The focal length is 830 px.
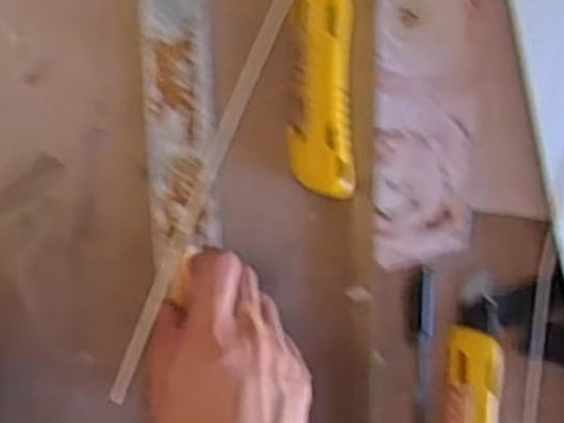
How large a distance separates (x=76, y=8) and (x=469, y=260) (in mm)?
285

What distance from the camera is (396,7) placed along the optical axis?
0.51 m

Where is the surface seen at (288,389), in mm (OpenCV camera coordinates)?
(3, 93, 441)

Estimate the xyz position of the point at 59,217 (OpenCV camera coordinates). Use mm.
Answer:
(-136, 4, 495)

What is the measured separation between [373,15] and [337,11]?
0.93 inches

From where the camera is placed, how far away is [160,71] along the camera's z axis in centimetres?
48.4

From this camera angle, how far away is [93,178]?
1.618 feet

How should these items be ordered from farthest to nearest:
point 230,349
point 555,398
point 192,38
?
point 555,398
point 192,38
point 230,349

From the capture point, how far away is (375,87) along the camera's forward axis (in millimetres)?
499

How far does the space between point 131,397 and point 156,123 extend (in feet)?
0.55

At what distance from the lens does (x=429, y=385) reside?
532mm

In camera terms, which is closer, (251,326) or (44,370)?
(251,326)

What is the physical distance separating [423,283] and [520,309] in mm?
63

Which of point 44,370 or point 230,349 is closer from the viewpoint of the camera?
point 230,349

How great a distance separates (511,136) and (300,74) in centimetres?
13.3

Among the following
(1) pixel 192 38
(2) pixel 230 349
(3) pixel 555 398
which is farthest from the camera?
(3) pixel 555 398

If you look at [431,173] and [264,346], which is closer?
[264,346]

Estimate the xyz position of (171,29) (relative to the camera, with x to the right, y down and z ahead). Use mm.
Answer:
(-66, -108, 483)

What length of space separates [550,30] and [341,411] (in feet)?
0.86

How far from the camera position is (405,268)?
1.705 feet

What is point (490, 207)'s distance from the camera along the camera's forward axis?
1.698 ft

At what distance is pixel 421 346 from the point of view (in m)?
0.53

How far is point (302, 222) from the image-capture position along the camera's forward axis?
0.50 meters
